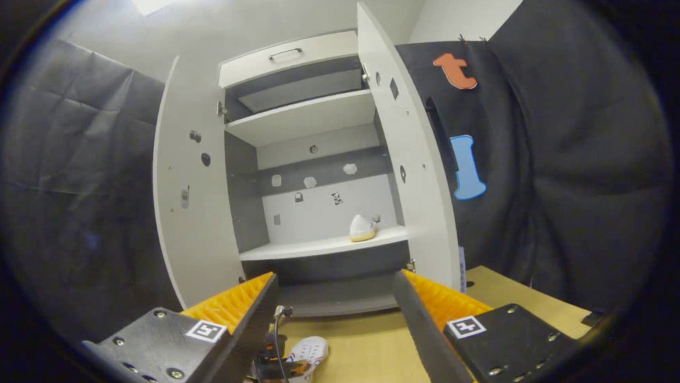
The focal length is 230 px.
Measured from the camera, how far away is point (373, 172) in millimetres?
863

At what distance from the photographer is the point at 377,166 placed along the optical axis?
864mm

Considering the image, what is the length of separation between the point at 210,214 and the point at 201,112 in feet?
1.063

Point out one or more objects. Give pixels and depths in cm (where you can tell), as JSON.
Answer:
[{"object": "open doors", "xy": [409, 158], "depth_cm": 39.2}, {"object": "cabinet shelf", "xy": [320, 248], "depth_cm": 55.5}, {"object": "table shoe", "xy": [308, 351]}]

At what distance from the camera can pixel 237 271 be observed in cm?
52.8

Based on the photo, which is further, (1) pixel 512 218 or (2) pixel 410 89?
(1) pixel 512 218

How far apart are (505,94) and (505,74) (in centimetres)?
17.6

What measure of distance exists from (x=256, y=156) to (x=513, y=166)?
1213mm

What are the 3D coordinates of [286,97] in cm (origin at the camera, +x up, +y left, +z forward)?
(44.5, 22.5, 83.3)

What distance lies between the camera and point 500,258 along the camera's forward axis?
878 millimetres

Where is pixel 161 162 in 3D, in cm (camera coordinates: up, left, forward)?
(6.2, 35.8, 33.5)

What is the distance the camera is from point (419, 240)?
43.2cm

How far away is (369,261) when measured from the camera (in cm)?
80.3

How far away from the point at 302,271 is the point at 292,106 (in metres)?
0.685

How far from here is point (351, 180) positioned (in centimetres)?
86.8

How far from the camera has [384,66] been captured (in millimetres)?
364

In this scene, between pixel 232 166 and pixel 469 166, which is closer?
pixel 232 166

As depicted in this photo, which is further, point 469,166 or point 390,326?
point 469,166
